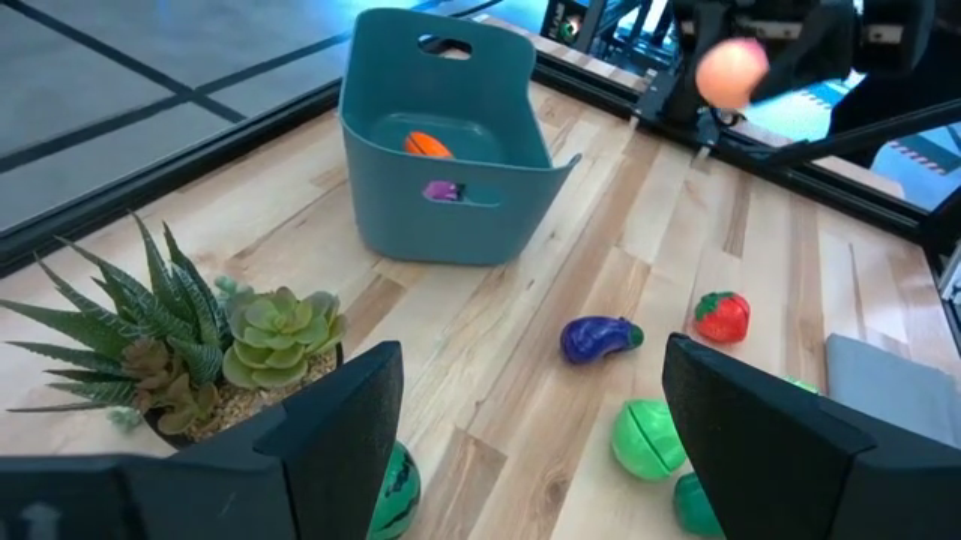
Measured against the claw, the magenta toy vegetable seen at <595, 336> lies right.
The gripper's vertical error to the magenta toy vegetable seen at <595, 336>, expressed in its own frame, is 0.116 m down.
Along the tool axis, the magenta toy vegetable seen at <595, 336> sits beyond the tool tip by 0.238 m.
